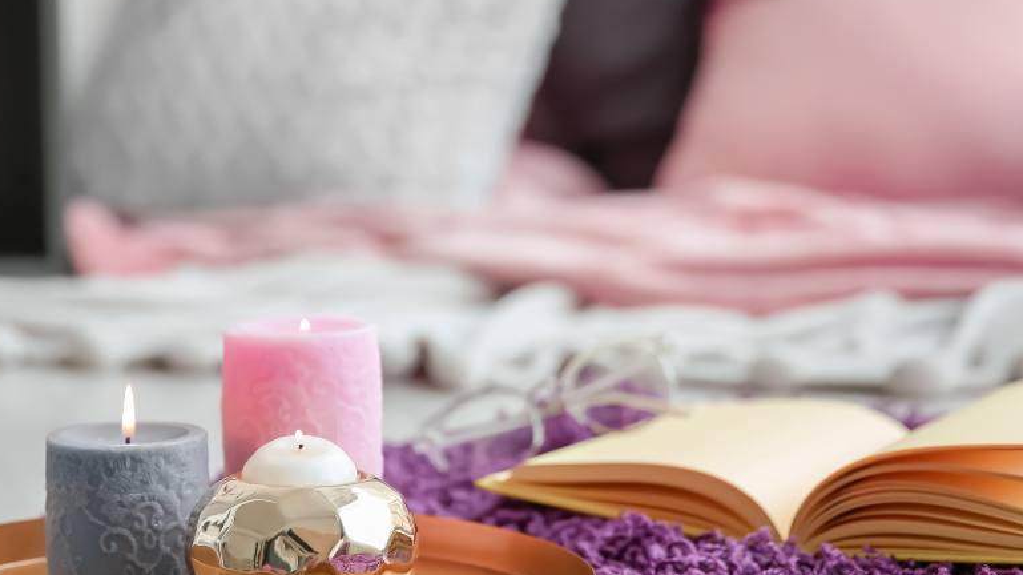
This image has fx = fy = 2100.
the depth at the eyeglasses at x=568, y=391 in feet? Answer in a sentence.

It's roughly 3.6 feet from the lens.

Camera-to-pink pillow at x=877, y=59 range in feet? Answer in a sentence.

The depth is 6.2 feet.

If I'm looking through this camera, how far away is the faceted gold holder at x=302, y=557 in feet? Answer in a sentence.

It's about 2.4 feet away.

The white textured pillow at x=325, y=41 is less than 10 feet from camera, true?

Yes.

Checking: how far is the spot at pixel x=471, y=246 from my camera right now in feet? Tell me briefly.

Approximately 5.0 feet.

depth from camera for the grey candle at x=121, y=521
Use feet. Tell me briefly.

Roughly 2.5 feet.

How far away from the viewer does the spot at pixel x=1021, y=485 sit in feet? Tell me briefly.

2.9 feet.

